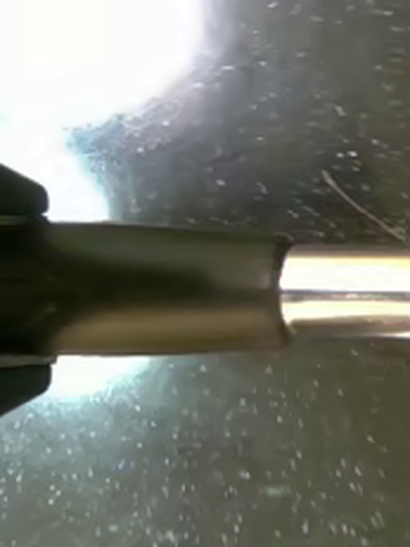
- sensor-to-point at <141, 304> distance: 0.09 metres
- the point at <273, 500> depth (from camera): 0.19 metres
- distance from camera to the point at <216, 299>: 0.08 metres
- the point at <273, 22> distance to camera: 0.18 metres
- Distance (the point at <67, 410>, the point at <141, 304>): 0.12 metres
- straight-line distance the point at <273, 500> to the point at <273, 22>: 0.11 metres
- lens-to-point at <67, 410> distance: 0.20 metres
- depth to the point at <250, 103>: 0.18 metres
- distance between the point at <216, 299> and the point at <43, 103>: 0.12 metres
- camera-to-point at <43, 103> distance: 0.19 metres
